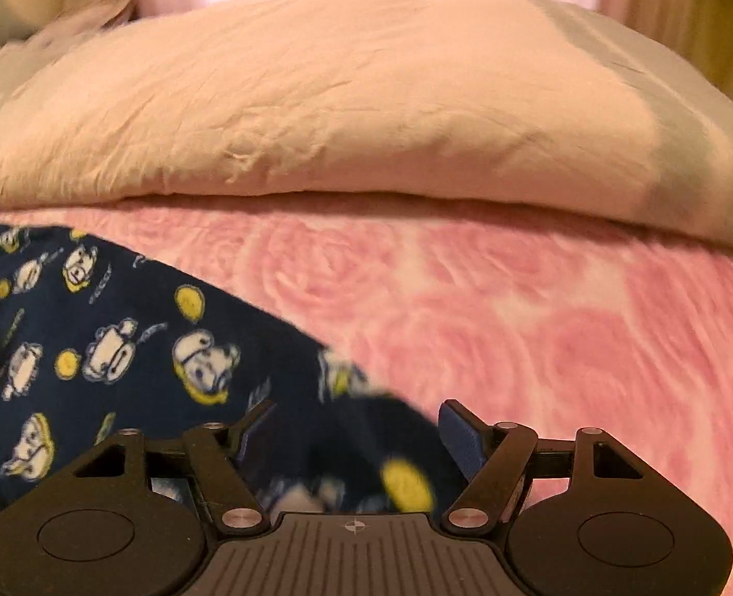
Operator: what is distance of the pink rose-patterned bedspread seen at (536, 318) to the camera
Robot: 25.5 cm.
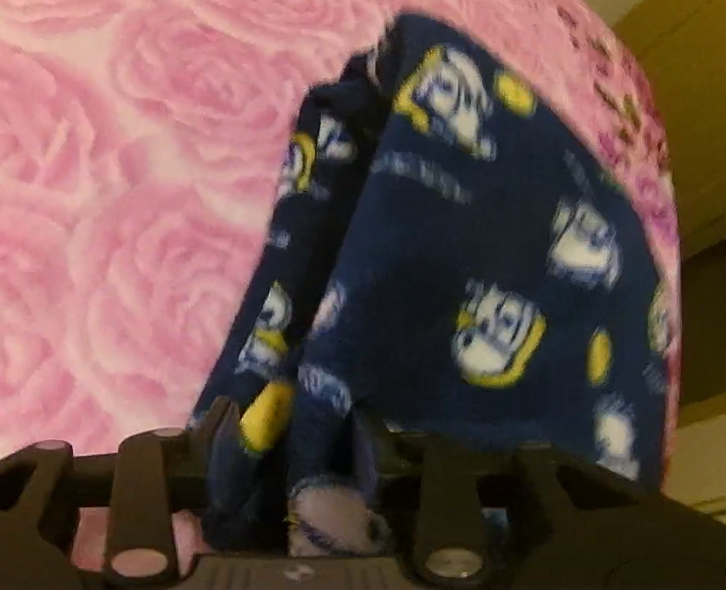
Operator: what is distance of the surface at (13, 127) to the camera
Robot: 20.4 cm.
